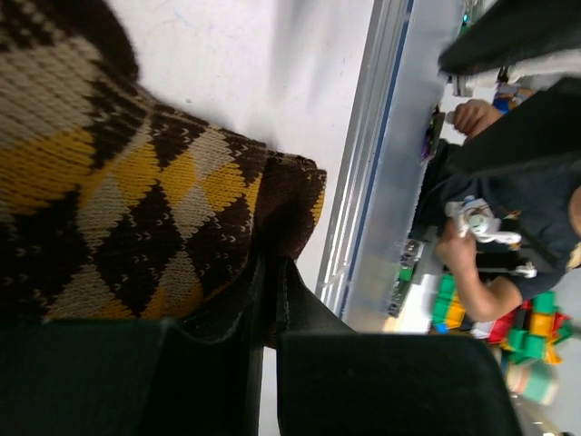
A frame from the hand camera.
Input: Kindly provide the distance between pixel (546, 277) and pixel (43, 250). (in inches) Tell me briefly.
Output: Approximately 42.2 inches.
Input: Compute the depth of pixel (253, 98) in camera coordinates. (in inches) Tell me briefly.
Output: It's roughly 5.2 inches from the lens.
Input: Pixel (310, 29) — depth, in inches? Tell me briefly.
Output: It's about 6.2 inches away.
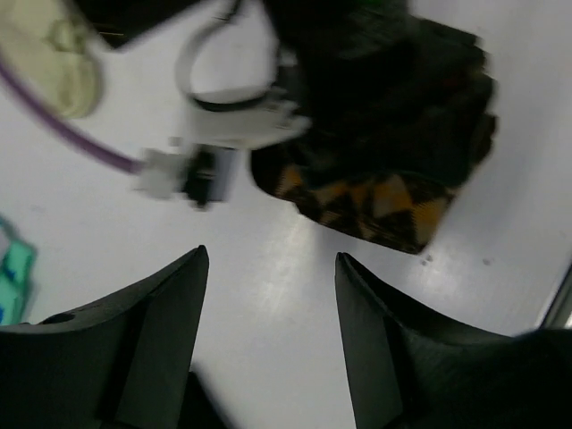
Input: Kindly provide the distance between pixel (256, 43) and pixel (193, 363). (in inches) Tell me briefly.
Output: Approximately 11.0 inches.
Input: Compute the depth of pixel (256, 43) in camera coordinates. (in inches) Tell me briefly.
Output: It's roughly 11.1 inches from the lens.
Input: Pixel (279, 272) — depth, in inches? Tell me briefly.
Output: It's about 11.3 inches away.
